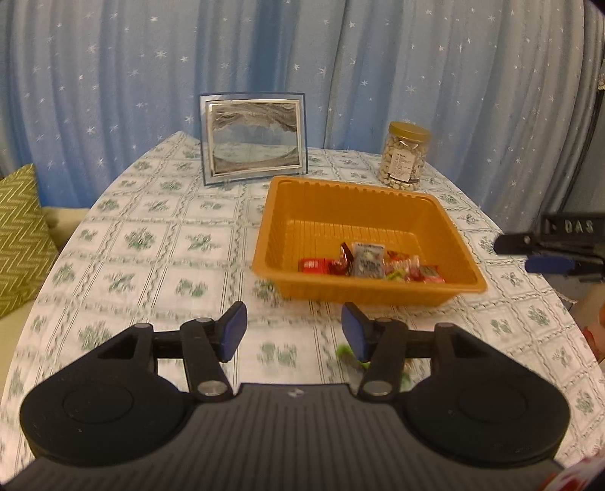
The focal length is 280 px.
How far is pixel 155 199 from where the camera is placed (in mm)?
459

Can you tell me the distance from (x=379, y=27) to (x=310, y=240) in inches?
26.79

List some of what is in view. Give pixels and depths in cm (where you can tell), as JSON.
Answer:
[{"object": "patterned tablecloth", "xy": [159, 242], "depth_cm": 37.6}, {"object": "orange tray", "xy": [467, 269], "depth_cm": 30.7}, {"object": "greenish wrapper", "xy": [346, 351]}]

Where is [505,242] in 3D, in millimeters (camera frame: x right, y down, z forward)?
(170, 3, 181)

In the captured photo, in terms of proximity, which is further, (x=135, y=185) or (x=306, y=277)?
(x=135, y=185)

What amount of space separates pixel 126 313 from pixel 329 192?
32.7cm

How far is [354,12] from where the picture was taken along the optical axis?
55.4 cm

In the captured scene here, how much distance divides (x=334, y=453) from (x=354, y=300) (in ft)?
0.92

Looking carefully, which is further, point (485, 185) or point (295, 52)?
point (485, 185)

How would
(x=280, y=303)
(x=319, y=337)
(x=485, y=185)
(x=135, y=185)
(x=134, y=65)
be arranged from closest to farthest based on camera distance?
(x=319, y=337)
(x=280, y=303)
(x=135, y=185)
(x=134, y=65)
(x=485, y=185)

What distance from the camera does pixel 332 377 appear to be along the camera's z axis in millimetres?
246

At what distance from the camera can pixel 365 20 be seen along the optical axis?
580mm

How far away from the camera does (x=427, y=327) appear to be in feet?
0.99

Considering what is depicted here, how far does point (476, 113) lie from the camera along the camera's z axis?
0.79 metres

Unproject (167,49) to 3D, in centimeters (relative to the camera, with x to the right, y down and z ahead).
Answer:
(-34.7, -51.6, 58.1)

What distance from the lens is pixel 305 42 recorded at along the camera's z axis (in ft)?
1.93

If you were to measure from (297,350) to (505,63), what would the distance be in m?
1.07

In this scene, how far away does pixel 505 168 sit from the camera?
0.94 meters
